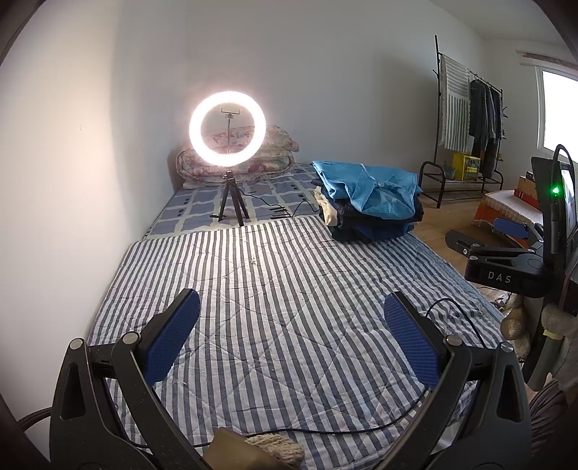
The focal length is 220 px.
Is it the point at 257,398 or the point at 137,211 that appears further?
the point at 137,211

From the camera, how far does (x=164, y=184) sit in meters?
1.080

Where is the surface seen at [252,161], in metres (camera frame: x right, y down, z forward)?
(-0.225, -0.402, 1.295)

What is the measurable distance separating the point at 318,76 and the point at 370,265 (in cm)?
165.4

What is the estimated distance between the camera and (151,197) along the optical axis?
0.911m

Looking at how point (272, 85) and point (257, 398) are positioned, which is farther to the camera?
point (272, 85)

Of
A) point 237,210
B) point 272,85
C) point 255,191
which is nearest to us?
point 237,210

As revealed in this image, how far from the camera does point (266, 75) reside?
4.745 ft

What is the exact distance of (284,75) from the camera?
1.469 meters

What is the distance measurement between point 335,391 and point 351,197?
1.578 ft

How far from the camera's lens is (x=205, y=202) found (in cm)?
105.5

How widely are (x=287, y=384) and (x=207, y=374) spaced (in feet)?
0.460

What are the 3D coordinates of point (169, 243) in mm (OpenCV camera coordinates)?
(-409, 52, 686)

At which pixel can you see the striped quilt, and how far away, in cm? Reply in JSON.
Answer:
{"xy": [275, 289], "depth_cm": 50.7}

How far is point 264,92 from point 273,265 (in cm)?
148.3

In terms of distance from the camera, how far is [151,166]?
2.988 feet

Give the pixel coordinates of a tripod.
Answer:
(228,126)

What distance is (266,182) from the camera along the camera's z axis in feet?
4.276

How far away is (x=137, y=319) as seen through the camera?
0.386 meters

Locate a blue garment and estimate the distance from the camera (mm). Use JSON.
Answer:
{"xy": [369, 189], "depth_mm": 614}
